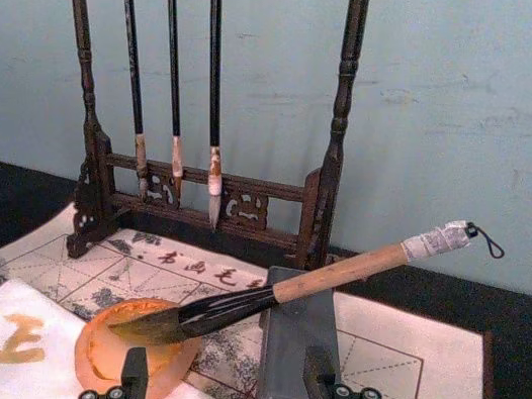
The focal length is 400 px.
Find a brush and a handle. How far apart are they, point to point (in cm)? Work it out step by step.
Brush: pixel (175, 324), depth ≈ 27.1 cm
Handle: pixel (440, 240), depth ≈ 21.0 cm
Gap across the image ≈ 15.7 cm
Depth gap = 27.1 − 21.0 = 6.1 cm
Straight-line distance = √(gap across the image² + depth gap²) = √(15.7² + 6.1²) = 16.8 cm
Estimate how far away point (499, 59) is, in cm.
32.3
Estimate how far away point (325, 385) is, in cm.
14.2
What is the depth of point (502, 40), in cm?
31.8
